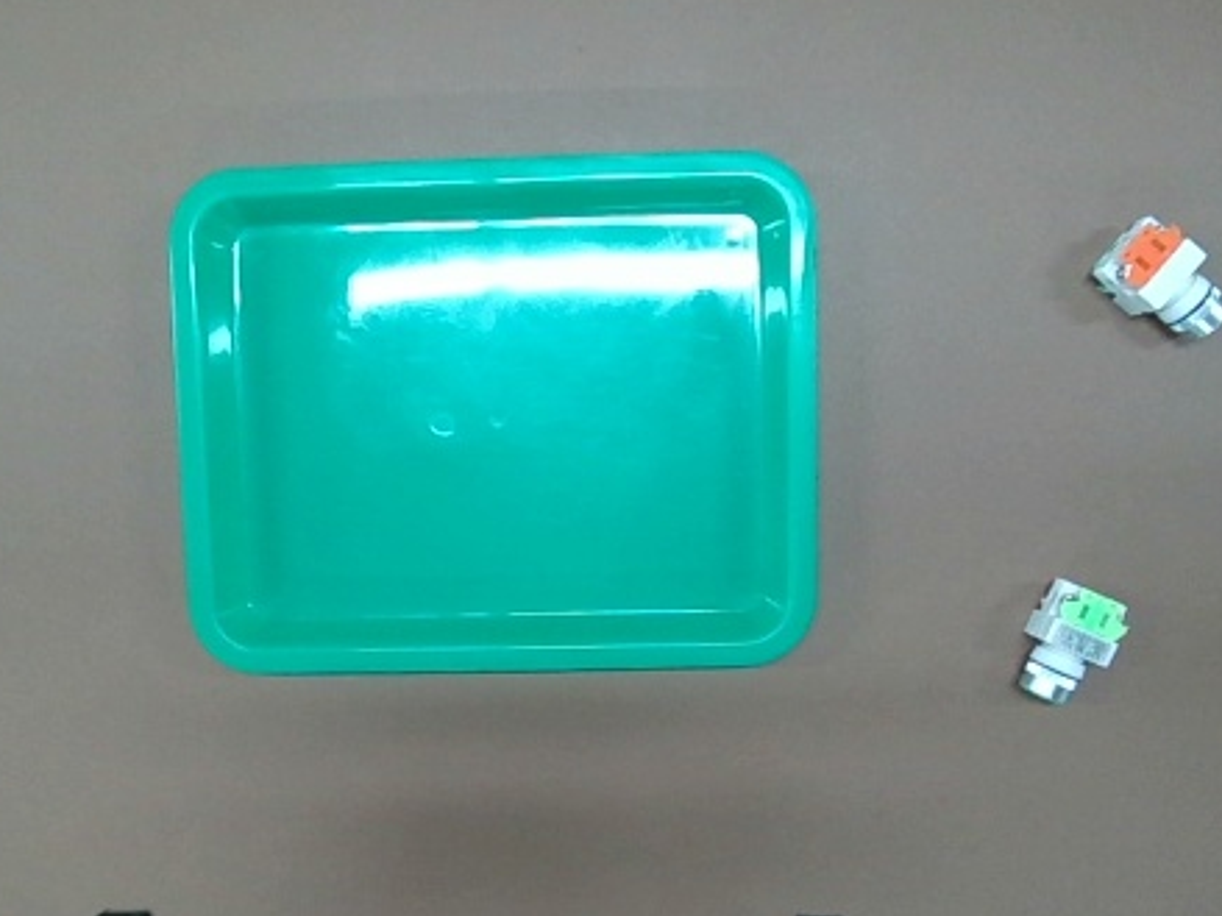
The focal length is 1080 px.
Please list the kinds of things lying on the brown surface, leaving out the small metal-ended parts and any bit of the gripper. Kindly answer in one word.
Tray

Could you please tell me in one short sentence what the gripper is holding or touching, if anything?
The gripper does not appear to be holding or touching anything.

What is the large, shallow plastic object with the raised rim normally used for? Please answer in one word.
Holding

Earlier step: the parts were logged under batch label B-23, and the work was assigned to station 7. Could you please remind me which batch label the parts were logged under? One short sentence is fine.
The parts were logged under batch label B-23.

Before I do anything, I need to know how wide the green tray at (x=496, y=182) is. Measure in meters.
0.329 meters

